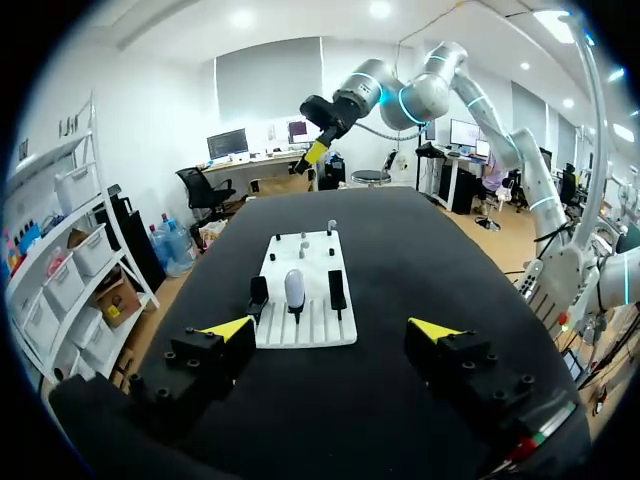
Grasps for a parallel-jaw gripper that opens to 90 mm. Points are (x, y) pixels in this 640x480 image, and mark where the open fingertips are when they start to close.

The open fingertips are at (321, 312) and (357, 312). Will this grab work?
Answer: Yes

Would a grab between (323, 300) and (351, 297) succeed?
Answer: Yes

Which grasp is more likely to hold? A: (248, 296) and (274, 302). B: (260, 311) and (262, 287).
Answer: A

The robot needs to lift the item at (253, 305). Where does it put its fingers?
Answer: [[247, 302], [275, 302]]

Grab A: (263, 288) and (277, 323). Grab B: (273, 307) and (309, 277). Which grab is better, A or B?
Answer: B

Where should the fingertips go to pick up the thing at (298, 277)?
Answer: [[279, 296], [311, 295]]

